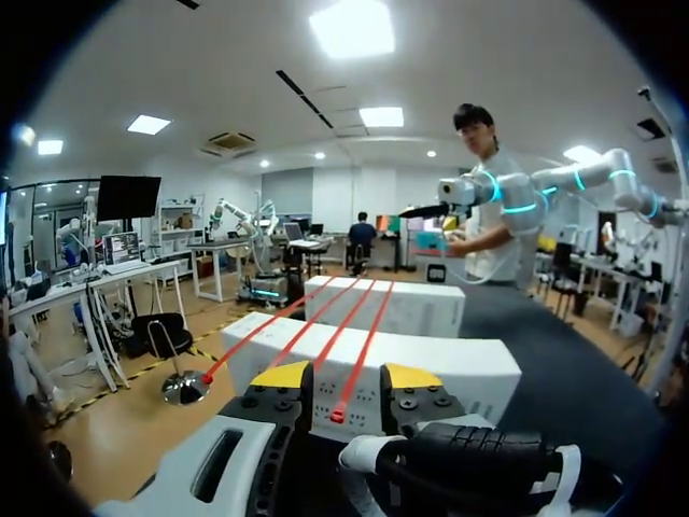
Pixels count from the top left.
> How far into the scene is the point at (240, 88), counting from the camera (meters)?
1.800 meters
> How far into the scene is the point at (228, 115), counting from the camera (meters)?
2.375 meters
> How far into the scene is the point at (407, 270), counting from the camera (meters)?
4.950 meters
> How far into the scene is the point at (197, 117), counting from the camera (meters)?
2.172 meters
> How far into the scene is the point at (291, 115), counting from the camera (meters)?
2.728 meters
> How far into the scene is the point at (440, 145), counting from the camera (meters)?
3.489 meters
